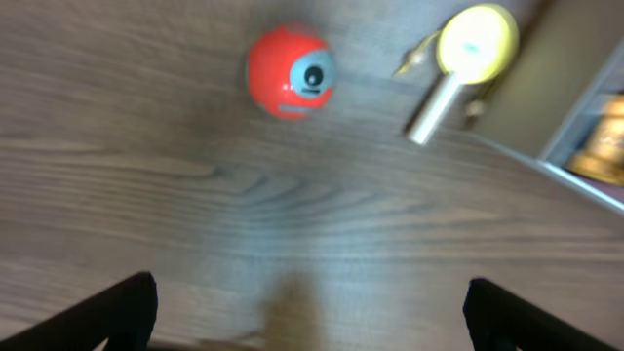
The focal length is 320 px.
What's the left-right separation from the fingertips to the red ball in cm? 1.2 cm to the left
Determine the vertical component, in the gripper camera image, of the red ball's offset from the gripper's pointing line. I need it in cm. 4.9 cm up
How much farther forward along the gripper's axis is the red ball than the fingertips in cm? 11.7 cm
